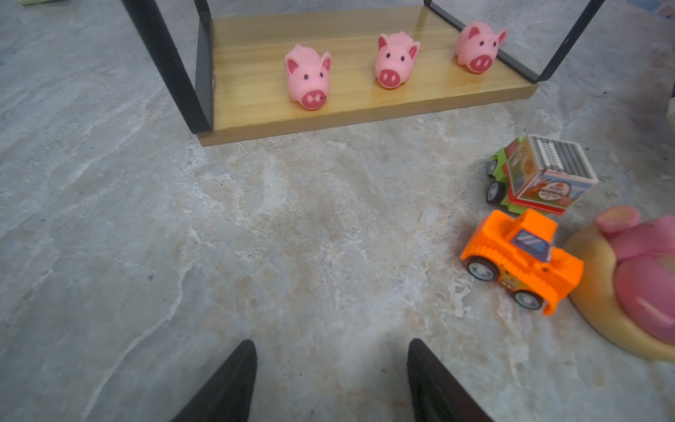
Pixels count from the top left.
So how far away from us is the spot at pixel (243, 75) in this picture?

Roughly 20.3 cm.

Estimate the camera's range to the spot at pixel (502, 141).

That's 18.4 cm.

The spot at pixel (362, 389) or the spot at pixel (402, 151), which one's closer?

That would be the spot at pixel (362, 389).

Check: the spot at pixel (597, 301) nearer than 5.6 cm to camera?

no

